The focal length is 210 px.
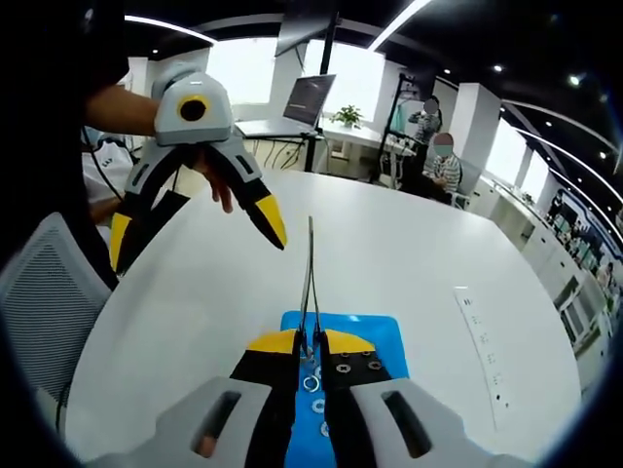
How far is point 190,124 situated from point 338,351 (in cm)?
20.2

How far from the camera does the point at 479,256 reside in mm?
433

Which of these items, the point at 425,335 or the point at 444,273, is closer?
the point at 425,335

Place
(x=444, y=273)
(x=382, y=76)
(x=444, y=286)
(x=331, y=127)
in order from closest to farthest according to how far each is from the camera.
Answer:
(x=444, y=286) < (x=444, y=273) < (x=331, y=127) < (x=382, y=76)

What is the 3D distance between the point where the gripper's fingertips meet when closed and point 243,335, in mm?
128

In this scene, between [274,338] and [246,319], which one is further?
[246,319]

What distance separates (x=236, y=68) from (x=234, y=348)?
453.9cm

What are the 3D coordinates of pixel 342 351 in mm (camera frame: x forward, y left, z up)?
(83, -13, -52)

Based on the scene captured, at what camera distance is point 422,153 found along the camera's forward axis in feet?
5.733

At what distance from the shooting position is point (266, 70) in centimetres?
288.7

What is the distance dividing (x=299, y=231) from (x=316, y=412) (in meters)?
0.305

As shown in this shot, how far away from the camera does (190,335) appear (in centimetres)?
18.9

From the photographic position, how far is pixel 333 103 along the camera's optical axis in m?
3.265

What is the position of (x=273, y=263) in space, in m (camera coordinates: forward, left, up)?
(0.310, 0.061, -0.039)

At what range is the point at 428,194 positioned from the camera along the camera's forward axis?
5.867ft

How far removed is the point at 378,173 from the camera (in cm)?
214.6

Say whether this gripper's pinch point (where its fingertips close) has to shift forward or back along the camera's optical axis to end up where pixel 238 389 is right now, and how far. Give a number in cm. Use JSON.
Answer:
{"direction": "back", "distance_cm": 7.5}

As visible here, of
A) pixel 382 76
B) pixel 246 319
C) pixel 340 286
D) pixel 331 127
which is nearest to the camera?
pixel 246 319

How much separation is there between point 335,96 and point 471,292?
156.58 inches

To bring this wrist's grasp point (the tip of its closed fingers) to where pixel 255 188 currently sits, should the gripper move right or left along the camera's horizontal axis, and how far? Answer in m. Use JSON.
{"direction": "left", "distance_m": 0.056}

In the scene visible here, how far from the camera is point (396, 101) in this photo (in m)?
1.379

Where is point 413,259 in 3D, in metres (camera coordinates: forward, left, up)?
(0.375, -0.201, -0.042)

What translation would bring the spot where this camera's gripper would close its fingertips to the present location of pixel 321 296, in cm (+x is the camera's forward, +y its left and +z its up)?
(15.0, -0.8, -1.8)

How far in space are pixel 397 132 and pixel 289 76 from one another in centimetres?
285.8

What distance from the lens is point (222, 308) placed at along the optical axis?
0.758ft

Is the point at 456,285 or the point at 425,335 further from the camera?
the point at 456,285

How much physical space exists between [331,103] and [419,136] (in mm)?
2466
